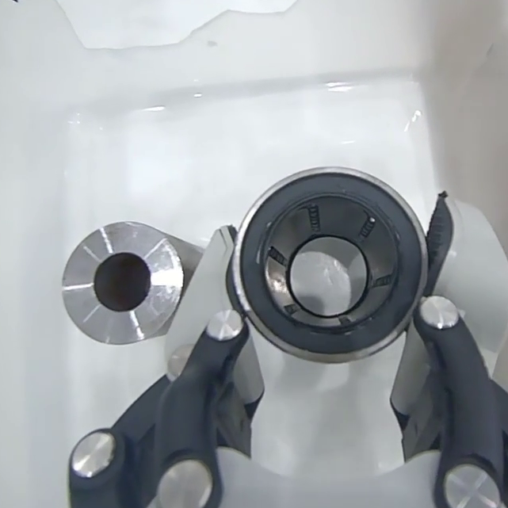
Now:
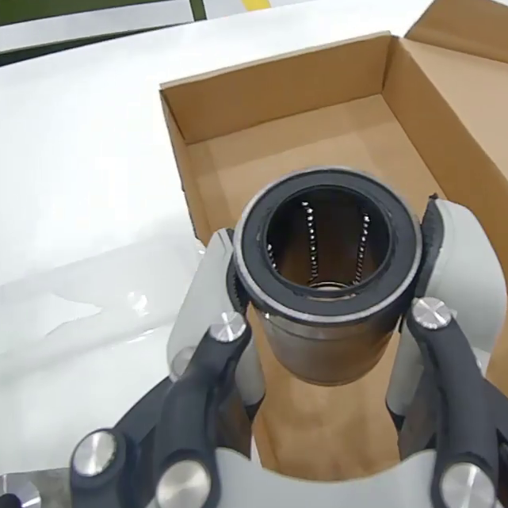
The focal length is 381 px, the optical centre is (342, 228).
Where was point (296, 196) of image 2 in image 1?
moved
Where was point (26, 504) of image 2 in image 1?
[158, 284]
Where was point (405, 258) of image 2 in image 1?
moved
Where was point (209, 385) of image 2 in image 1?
on the gripper
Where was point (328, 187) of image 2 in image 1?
moved
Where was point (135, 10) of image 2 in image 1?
out of view
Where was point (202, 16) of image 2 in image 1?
out of view
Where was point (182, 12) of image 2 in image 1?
out of view
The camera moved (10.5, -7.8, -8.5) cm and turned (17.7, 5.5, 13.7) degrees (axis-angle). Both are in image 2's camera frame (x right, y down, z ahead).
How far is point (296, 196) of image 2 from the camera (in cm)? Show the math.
Match in image 1: it moved, so can't triangulate
Estimated depth ≈ 11.7 cm
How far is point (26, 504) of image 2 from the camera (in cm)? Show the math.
Match in image 1: (158, 284)
Lens distortion: too large to triangulate
Estimated depth ≈ 18.0 cm
